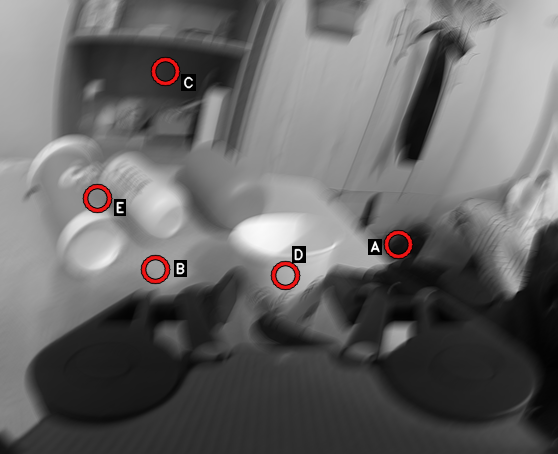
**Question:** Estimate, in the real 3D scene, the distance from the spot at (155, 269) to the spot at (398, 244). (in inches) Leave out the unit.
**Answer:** 48.3

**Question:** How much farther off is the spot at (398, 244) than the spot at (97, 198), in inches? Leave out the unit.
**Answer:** 40.8

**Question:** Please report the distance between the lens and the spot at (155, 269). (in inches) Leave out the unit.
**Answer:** 8.6

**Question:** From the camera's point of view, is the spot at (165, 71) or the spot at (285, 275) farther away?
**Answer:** spot at (165, 71)

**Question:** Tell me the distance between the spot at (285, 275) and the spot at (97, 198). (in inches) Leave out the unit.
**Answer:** 7.0

